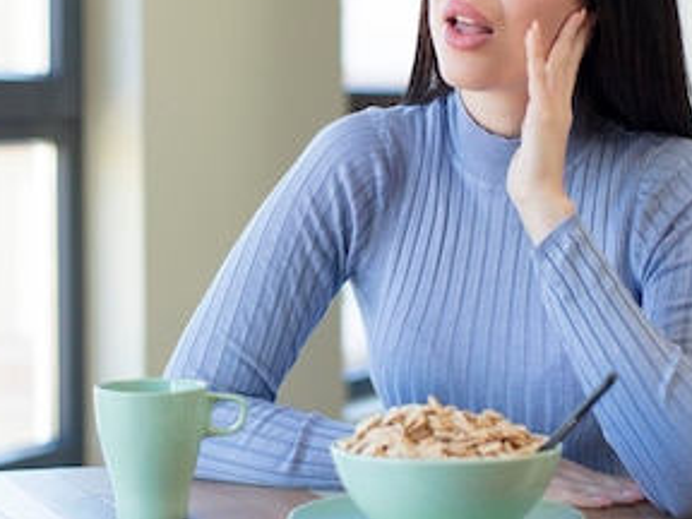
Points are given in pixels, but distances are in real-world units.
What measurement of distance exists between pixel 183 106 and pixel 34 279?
15.8 inches

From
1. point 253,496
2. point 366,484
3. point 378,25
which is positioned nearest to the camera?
point 366,484

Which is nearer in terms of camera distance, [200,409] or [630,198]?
[200,409]

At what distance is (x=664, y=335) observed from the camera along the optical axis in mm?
1556

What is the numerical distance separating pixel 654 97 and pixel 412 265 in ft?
0.87

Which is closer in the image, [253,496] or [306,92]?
[253,496]

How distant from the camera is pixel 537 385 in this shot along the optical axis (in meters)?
1.65

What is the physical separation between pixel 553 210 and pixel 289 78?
2.25 m

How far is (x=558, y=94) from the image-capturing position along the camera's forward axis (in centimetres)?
161

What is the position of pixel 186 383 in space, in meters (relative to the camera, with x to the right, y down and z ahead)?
(-0.12, 0.09, 1.42)

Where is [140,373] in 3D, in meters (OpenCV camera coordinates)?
(-0.35, 0.20, 3.34)

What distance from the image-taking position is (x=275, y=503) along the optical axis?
58.0 inches

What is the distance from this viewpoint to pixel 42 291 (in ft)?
11.1

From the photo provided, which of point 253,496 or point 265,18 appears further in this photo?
point 265,18

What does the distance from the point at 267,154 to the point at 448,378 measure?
2.03 meters

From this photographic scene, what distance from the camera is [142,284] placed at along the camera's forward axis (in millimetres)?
3361

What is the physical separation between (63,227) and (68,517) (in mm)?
1999

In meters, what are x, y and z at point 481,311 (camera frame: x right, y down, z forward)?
(0.12, 0.04, 1.68)

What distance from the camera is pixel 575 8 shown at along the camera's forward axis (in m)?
1.68

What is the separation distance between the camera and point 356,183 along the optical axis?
1.77 meters

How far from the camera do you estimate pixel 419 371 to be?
1.70 metres

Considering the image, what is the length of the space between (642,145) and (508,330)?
0.69ft

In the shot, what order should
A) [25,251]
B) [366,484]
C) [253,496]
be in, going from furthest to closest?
[25,251] > [253,496] > [366,484]
